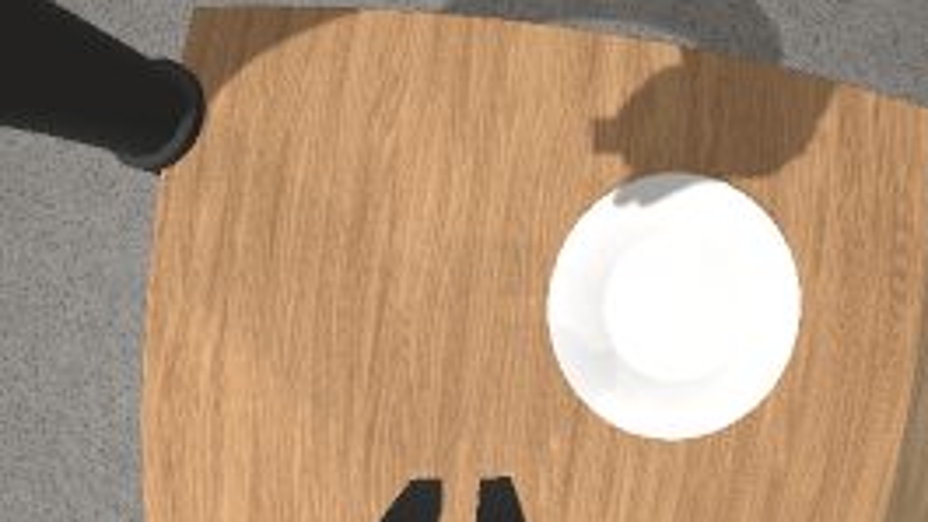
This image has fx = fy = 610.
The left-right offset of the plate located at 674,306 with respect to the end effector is 13.5 centimetres right.
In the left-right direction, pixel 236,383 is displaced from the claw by 19.0 centimetres left.
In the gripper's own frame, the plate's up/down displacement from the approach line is 1.2 centimetres up.
